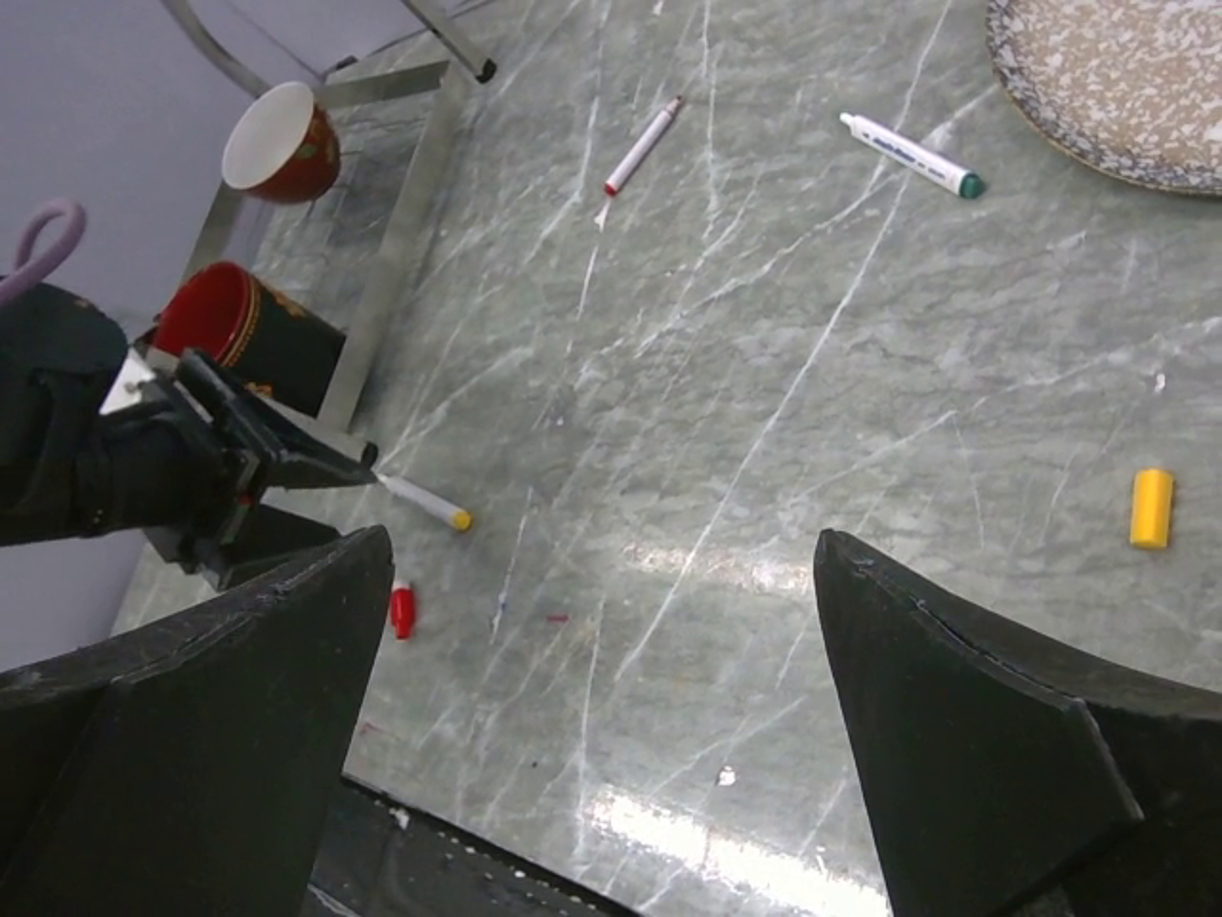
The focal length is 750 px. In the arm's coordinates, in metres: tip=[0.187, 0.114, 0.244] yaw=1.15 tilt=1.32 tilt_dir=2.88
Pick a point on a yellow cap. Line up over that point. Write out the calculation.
Yellow cap: at (1150, 507)
Spot straight below the gripper: (914, 672)
Gap right in the image: about 0.103 m
Gap up in the image: about 0.057 m
Image right, in the arm's axes = (cos(yaw), sin(yaw)) = (cos(1.15), sin(1.15)) = (0.408, 0.913)
Image up, in the arm's axes = (-sin(yaw), cos(yaw)) = (-0.913, 0.408)
Move = gap right * image right + gap up * image up = 0.103 * (0.408, 0.913) + 0.057 * (-0.913, 0.408) = (-0.010, 0.117) m
Goal = tip + move = (0.187, 0.114) + (-0.010, 0.117) = (0.177, 0.231) m
Distance to move = sqrt((-0.010)^2 + 0.117^2) = 0.117 m
Lined up before the move (within 0.02 m)? 0.117 >= 0.02, so no
